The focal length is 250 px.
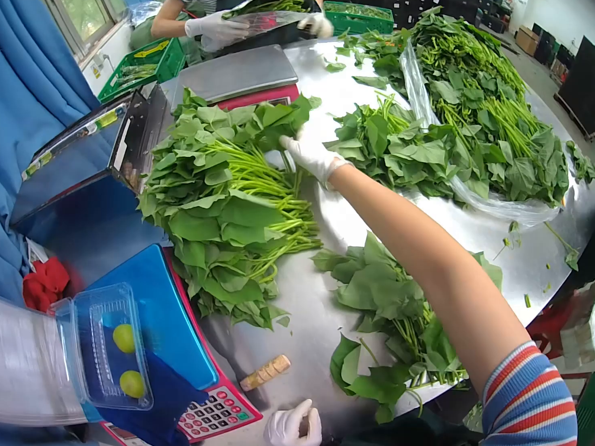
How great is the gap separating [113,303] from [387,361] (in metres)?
0.435

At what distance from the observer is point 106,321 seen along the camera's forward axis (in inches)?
10.61

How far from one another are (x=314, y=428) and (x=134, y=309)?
0.299 meters

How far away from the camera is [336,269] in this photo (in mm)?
391

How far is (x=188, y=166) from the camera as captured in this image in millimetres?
310

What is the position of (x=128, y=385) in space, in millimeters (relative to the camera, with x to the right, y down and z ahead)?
(-208, 205, 204)

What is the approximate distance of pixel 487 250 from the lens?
39.3 centimetres

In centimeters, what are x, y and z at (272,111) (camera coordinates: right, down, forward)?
(-4.0, -18.6, 38.1)

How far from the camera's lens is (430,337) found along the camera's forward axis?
0.297m

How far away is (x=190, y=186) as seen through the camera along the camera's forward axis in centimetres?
31.3

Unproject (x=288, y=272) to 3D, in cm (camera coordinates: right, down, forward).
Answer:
(-1.4, 8.4, 41.7)

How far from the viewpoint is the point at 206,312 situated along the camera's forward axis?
1.189 feet

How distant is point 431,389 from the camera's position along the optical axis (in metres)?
0.294

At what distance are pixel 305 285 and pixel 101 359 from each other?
364 millimetres

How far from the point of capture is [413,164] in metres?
0.434

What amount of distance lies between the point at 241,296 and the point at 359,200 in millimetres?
212

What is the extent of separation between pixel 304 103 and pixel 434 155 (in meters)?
0.258
